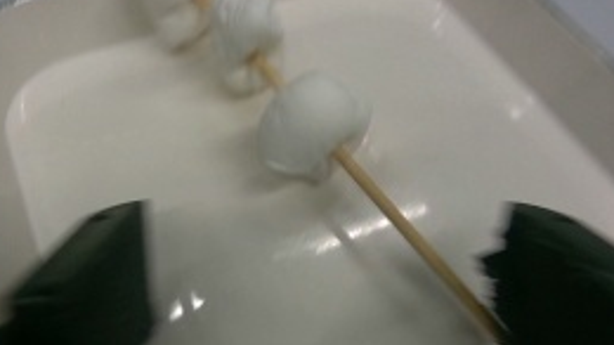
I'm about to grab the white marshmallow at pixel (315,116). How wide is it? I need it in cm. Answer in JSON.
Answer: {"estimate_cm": 1.6}
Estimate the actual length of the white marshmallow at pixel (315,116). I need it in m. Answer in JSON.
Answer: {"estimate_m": 0.023}
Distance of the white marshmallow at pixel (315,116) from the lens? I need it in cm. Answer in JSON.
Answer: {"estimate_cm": 10.4}
